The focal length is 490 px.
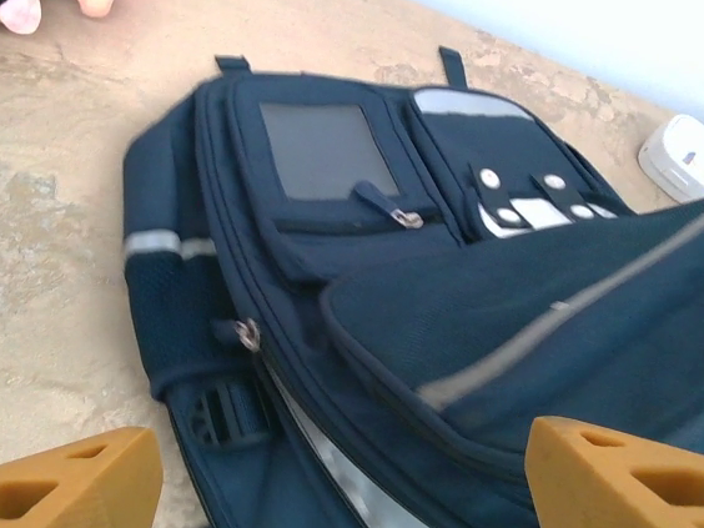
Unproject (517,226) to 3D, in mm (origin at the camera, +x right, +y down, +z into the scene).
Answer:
(109, -25, 325)

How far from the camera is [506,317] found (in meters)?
0.191

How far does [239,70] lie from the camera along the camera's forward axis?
1.278ft

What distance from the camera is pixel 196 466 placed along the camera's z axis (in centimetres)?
21.8

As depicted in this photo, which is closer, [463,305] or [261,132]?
[463,305]

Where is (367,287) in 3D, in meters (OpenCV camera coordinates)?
(0.007, 0.011, 0.220)

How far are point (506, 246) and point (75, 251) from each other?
23.7 centimetres

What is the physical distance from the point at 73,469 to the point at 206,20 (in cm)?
41.6

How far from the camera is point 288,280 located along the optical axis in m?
0.240

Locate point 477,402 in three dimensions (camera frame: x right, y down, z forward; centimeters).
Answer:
(4.2, 4.7, 16.5)

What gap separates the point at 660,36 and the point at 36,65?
0.737 metres

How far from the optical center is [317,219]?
10.66 inches

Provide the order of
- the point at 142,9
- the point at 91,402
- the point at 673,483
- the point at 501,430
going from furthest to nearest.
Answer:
1. the point at 142,9
2. the point at 91,402
3. the point at 501,430
4. the point at 673,483

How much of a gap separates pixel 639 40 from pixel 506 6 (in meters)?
0.200

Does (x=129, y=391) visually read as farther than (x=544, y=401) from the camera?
Yes

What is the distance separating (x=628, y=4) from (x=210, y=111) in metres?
0.597

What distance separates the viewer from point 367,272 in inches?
8.96

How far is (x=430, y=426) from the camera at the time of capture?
0.166m

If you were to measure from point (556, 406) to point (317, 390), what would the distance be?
0.305 feet

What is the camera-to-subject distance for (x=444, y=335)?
192 millimetres

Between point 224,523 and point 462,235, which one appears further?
point 462,235

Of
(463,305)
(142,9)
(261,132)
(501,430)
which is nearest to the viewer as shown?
(501,430)

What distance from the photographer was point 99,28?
0.355 m
